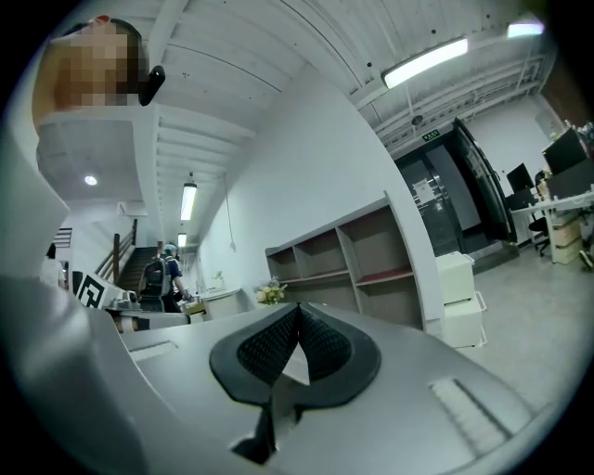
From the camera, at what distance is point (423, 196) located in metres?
2.202

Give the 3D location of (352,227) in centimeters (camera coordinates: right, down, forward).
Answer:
(27.2, -3.4, 68.5)

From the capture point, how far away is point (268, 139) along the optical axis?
118.6cm

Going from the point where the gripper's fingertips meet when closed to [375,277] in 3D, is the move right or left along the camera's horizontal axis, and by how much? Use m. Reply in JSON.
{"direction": "right", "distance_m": 0.332}

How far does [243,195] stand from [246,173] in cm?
26.5

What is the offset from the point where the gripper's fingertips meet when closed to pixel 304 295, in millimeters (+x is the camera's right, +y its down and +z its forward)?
(49, 374, 821)

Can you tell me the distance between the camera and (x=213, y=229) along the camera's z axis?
2484 millimetres

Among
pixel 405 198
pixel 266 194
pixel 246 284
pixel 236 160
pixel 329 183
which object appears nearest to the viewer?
pixel 405 198

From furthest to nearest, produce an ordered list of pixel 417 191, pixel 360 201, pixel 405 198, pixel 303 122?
pixel 417 191
pixel 303 122
pixel 360 201
pixel 405 198

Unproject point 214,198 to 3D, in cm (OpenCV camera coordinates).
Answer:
(-161.2, -70.1, 240.0)

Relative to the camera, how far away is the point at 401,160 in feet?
7.996

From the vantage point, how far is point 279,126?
3.519 ft

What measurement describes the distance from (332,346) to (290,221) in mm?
950

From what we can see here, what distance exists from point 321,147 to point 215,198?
2.316m

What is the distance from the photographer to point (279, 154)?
1.072m

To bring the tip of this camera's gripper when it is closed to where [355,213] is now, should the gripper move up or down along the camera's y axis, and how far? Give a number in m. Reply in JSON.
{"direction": "up", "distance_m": 0.156}

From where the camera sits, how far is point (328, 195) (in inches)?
30.63

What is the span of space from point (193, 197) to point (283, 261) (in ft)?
6.180

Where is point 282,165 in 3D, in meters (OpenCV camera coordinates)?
(-0.130, -0.553, 1.047)

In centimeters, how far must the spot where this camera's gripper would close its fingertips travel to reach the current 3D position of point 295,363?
61.2

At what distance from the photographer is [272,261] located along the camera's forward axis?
3.356ft

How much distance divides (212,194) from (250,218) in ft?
5.623

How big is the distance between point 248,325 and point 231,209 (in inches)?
77.84

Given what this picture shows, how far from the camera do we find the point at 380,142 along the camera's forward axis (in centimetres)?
55.7

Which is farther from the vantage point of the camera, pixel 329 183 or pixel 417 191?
pixel 417 191

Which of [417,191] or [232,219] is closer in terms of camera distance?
[232,219]
